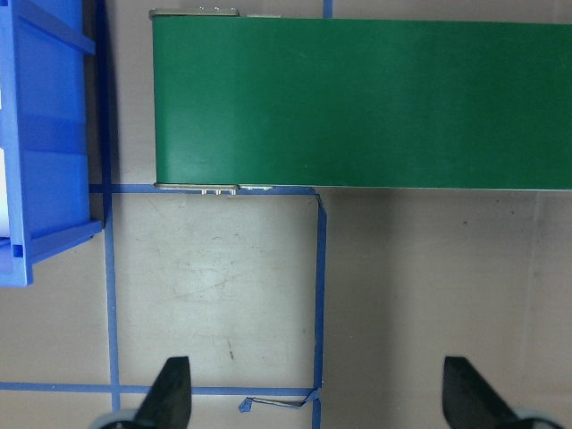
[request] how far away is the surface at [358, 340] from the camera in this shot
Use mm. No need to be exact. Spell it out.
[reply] four hundred eighty-three millimetres
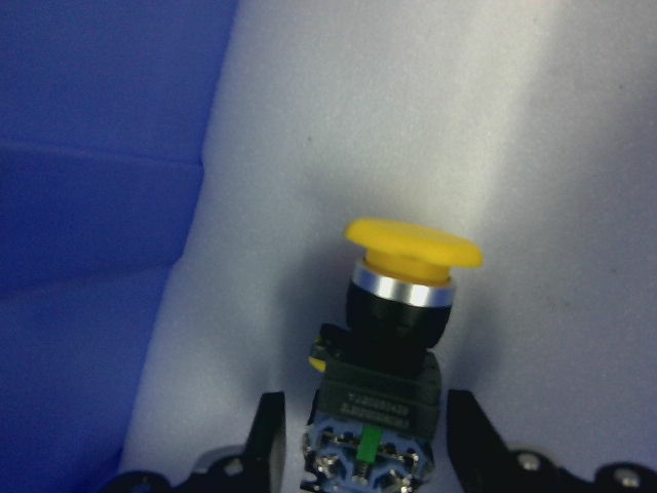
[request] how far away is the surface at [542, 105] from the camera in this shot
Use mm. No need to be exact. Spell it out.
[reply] one hundred forty-six millimetres
